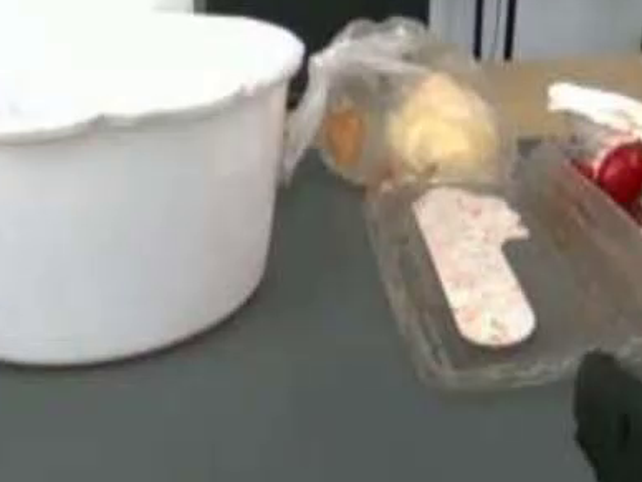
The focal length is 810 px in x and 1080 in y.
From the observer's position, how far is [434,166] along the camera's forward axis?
545mm

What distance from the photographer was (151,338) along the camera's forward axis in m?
0.370

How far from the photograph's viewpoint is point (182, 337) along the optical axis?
381 millimetres

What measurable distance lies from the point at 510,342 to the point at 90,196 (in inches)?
7.87

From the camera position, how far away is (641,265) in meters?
0.412

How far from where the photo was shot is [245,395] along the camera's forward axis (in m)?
0.354

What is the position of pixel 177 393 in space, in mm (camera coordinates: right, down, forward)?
(-64, 51, 352)

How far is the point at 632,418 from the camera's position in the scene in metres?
0.120

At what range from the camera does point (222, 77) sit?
1.578 ft

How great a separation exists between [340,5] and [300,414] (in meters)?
0.459

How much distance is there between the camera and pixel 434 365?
365 mm

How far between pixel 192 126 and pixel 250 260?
0.257ft

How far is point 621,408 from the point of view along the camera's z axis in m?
0.123

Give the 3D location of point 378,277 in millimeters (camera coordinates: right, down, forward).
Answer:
(29, 16, 452)

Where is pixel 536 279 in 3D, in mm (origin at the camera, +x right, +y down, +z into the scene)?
(111, 17, 444)

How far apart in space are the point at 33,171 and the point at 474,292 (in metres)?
0.225
